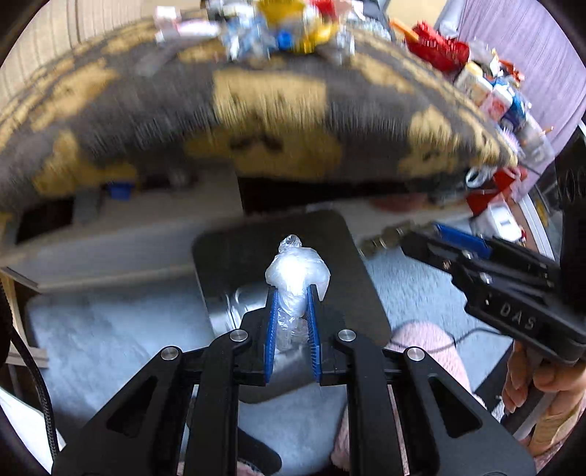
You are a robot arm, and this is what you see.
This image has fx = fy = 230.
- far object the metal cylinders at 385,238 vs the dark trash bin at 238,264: the dark trash bin
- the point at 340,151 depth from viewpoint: 17 cm
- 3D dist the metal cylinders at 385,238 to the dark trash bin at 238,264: 15 cm
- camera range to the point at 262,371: 7 cm
